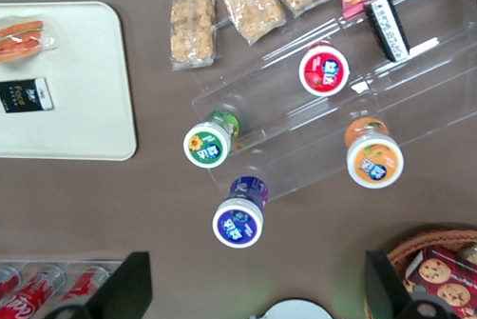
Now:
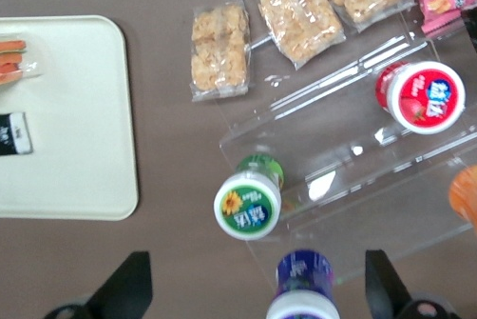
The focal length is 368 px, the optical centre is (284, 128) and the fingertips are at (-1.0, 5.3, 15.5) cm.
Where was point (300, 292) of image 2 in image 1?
[236, 199]
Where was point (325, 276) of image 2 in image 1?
[259, 192]
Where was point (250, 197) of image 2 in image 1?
[207, 139]
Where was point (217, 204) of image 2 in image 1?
[185, 144]
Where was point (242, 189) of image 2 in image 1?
[202, 134]
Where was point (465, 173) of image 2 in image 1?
[353, 123]
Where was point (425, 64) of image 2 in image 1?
[321, 48]
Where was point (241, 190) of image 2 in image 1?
[201, 134]
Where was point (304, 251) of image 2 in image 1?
[248, 177]
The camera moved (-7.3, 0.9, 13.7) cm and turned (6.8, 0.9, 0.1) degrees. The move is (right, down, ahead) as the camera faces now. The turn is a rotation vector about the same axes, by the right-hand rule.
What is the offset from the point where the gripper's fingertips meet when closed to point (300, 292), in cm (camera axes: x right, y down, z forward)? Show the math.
Same point in image 1: (236, 199)
Lens distortion: small
Corrected for the turn = (236, 199) rotated by (-6.8, -0.9, -0.1) degrees = (229, 246)
Parallax in x = 229 - 300 = -71 px
Pixels from centre = 229 - 284 = -55 px
Depth = (focal length * move right - pixels from centre * move ahead) / parallax = (368 * (-7.3) - (-55) * 13.7) / (-71) = (-2686.4 - (-753.5)) / (-71) = -1932.9 / (-71) = 27.2 cm
Right of the camera = (x - centre x) * depth / focal length = (300 - 284) * 27.2 / 368 = 1.2 cm
Down from the camera = (y - centre y) * depth / focal length = (292 - 128) * 27.2 / 368 = 12.1 cm
Offset = (right, down, depth) - fingertips = (1.2, 12.1, 27.2) - (-1.0, 5.3, 15.5) = (2.2, 6.8, 11.7) cm
Between the fingers? no
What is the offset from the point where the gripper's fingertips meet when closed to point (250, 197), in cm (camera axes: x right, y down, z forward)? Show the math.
Same point in image 1: (207, 139)
Lens distortion: small
Corrected for the turn = (207, 139) rotated by (-6.8, -0.9, -0.1) degrees = (200, 183)
Parallax in x = 200 - 250 = -50 px
Pixels from centre = 200 - 284 = -84 px
Depth = (focal length * move right - pixels from centre * move ahead) / parallax = (368 * (-7.3) - (-84) * 13.7) / (-50) = (-2686.4 - (-1150.8)) / (-50) = -1535.6 / (-50) = 30.7 cm
Right of the camera = (x - centre x) * depth / focal length = (250 - 284) * 30.7 / 368 = -2.8 cm
Down from the camera = (y - centre y) * depth / focal length = (197 - 128) * 30.7 / 368 = 5.8 cm
Offset = (right, down, depth) - fingertips = (-2.8, 5.8, 30.7) - (-1.0, 5.3, 15.5) = (-1.8, 0.5, 15.2) cm
Between the fingers? no
